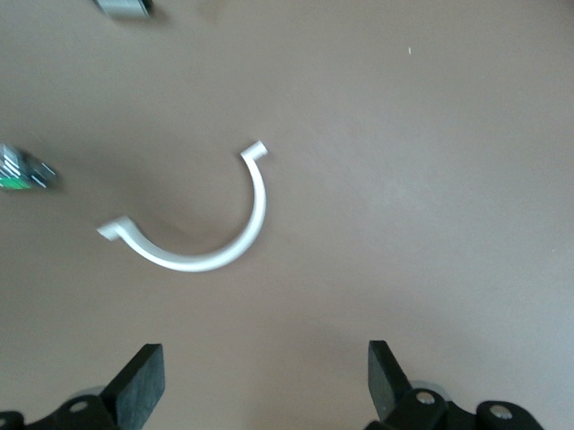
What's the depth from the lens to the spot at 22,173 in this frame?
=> ~34.4cm
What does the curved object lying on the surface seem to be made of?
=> Smooth, rigid plastic
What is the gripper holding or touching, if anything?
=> The gripper isn't holding or touching anything.
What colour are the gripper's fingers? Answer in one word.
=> Black
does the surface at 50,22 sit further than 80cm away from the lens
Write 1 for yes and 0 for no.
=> 0
